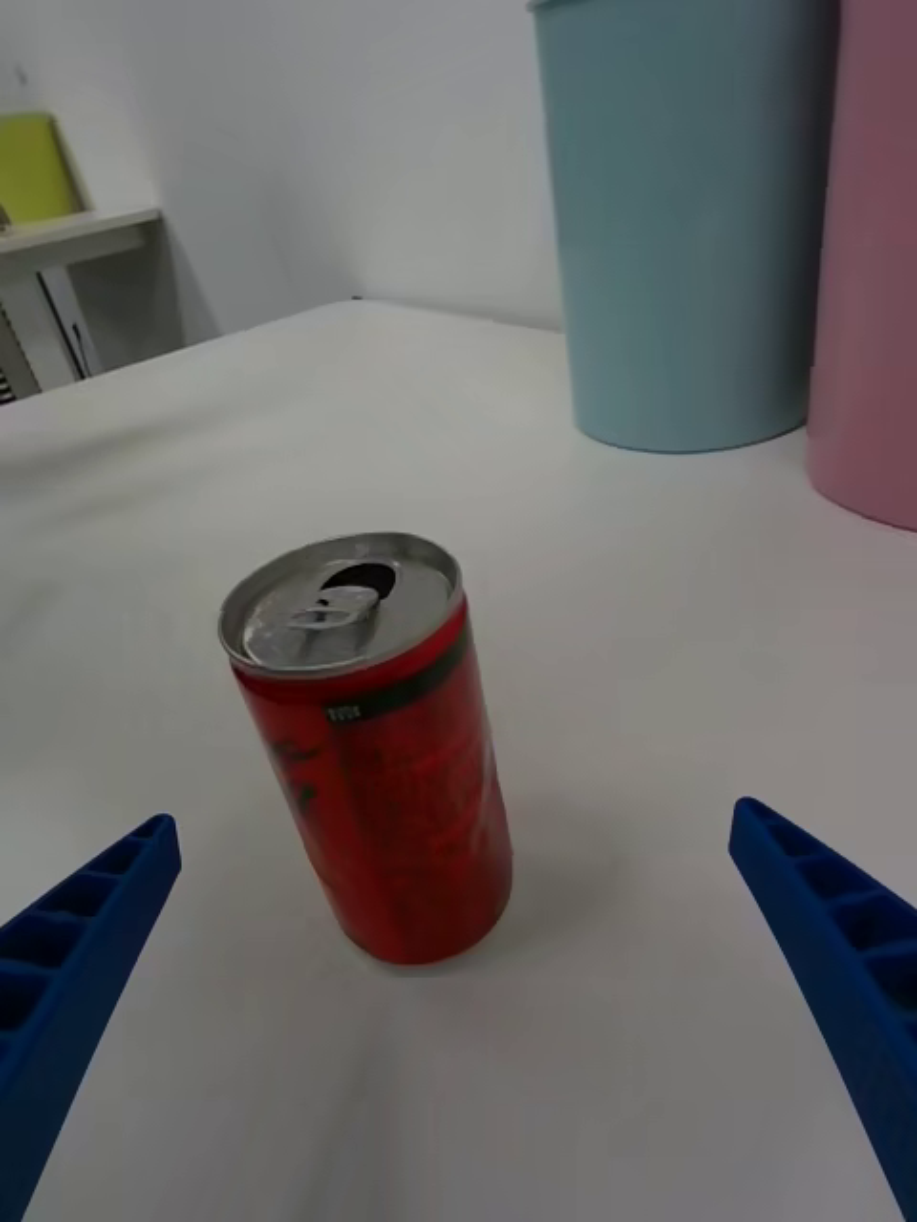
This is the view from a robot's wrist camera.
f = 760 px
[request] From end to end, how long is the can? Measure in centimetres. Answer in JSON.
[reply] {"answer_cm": 11.3}
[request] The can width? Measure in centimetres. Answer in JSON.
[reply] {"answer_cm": 4.8}
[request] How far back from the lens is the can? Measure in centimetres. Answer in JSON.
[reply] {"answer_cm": 14.7}
